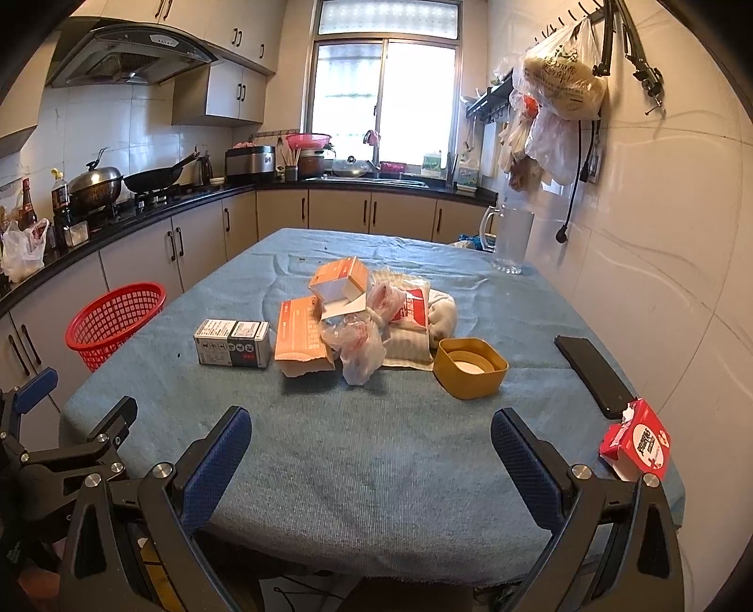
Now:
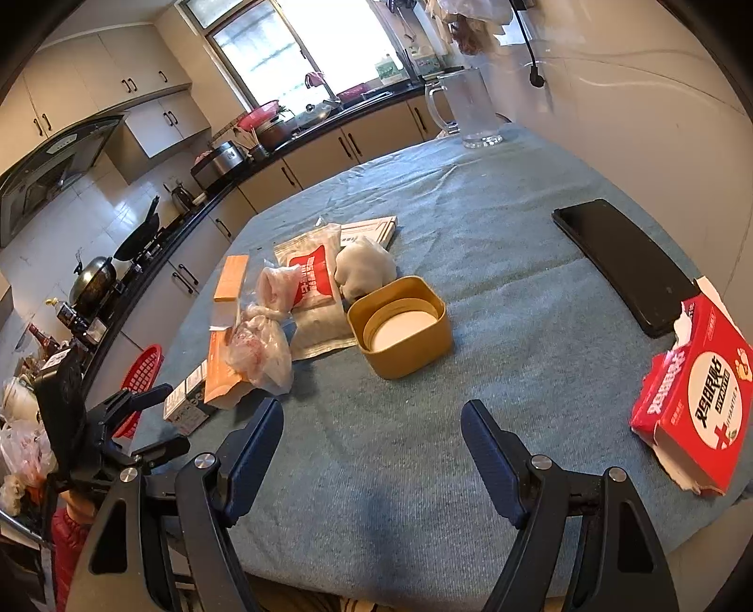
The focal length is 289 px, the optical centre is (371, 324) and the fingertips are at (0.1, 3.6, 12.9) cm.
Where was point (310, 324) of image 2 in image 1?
[401, 340]
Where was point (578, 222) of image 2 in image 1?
[570, 347]
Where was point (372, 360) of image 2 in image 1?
[446, 382]
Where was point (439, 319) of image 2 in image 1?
[500, 370]
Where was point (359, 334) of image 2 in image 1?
[438, 362]
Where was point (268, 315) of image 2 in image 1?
[372, 316]
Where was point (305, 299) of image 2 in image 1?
[403, 320]
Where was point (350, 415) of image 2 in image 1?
[428, 415]
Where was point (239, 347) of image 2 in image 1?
[350, 326]
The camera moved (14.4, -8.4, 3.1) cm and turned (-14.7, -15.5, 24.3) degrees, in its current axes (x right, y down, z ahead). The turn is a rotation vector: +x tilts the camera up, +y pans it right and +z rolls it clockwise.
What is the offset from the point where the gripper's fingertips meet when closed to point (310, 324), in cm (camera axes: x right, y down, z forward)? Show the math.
Same point in image 1: (401, 340)
Lens distortion: small
Without the rotation = (401, 340) rotated by (14.7, 15.5, -24.3) degrees = (472, 232)
Shift in x = 472 - 310 = 162 px
Pixels from centre = 472 - 371 = 101 px
Depth = (focal length × move right - pixels from centre × move ahead) / shift = (289 × 14.4 - 101 × 3.1) / 162 = (4161.6 - 313.1) / 162 = 3848.5 / 162 = 23.8 cm
Right of the camera = (x - centre x) × depth / focal length = (310 - 371) × 23.8 / 289 = -5.0 cm
Down from the camera = (y - centre y) × depth / focal length = (324 - 324) × 23.8 / 289 = 0.0 cm
Offset = (right, down, depth) - fingertips = (-5.0, 0.0, 23.8) - (0.1, 3.6, 12.9) = (-5.1, -3.6, 10.9) cm
Between the fingers? no
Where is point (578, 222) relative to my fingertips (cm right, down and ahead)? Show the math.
Same point in image 1: (570, 347)
Lens distortion: too large to triangulate
Estimated depth ≈ 20.9 cm
Right of the camera ≈ 19.7 cm
Down from the camera ≈ -9.7 cm
Offset = (right, down, depth) - fingertips = (19.7, -9.7, 20.9) - (0.1, 3.6, 12.9) = (19.6, -13.3, 8.0) cm
Between the fingers? no
